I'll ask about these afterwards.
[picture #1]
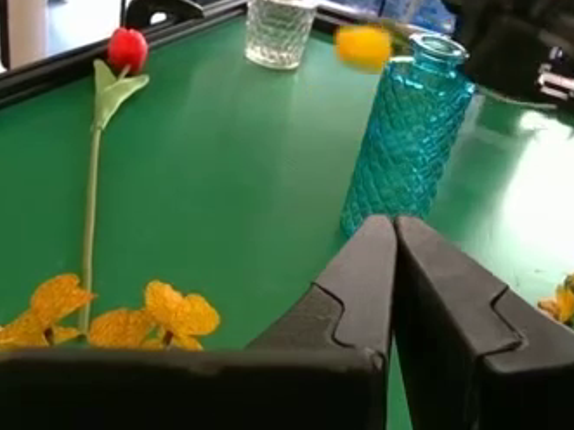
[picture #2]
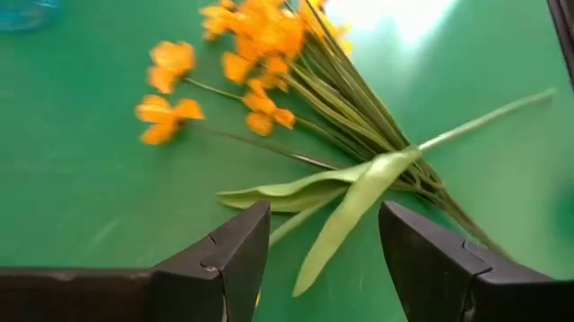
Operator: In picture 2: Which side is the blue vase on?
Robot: left
